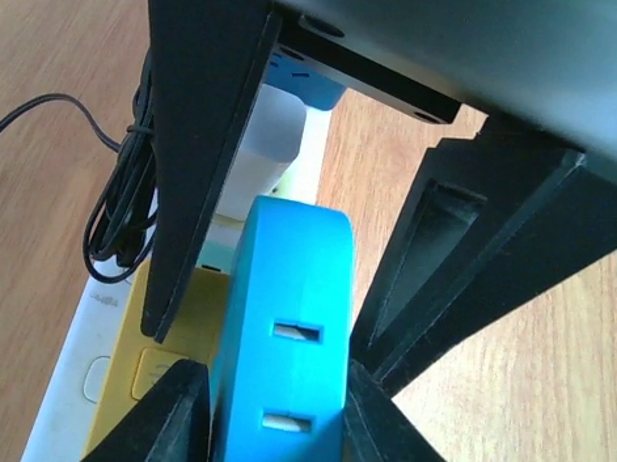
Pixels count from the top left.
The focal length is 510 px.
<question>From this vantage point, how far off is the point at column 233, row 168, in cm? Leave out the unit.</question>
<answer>17.0</answer>
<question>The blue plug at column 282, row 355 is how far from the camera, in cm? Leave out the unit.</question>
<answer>7.6</answer>
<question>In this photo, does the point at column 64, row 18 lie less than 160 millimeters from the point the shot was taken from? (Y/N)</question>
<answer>N.</answer>
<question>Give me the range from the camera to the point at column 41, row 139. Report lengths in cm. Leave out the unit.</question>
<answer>22.1</answer>
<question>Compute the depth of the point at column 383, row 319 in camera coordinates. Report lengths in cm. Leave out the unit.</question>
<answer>12.2</answer>
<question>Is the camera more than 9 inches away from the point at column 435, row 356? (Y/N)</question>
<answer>N.</answer>
